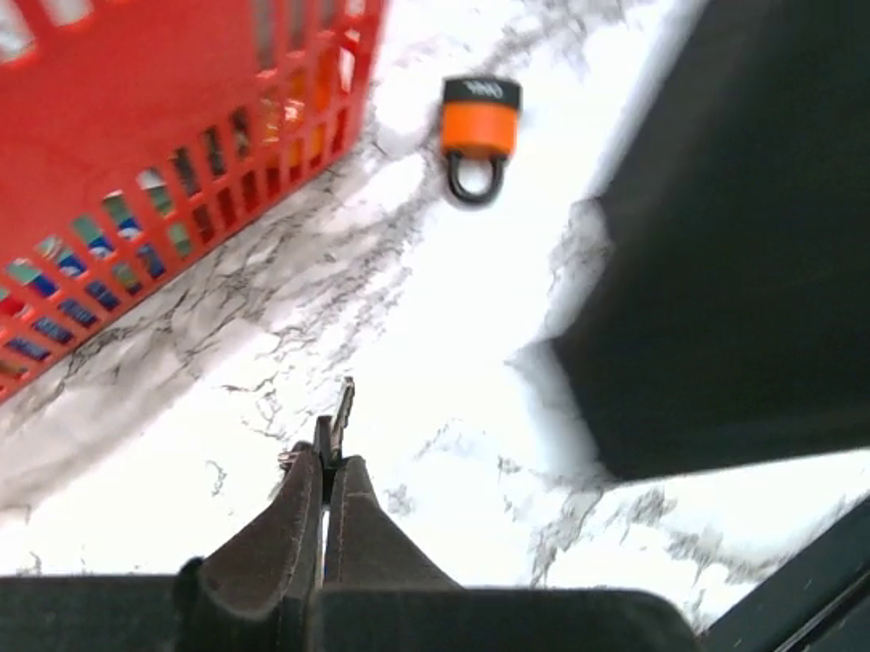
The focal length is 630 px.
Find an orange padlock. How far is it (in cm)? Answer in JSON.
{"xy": [479, 105], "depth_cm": 35.4}
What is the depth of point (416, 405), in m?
0.339
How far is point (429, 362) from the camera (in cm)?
34.4
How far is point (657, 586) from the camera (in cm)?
31.8
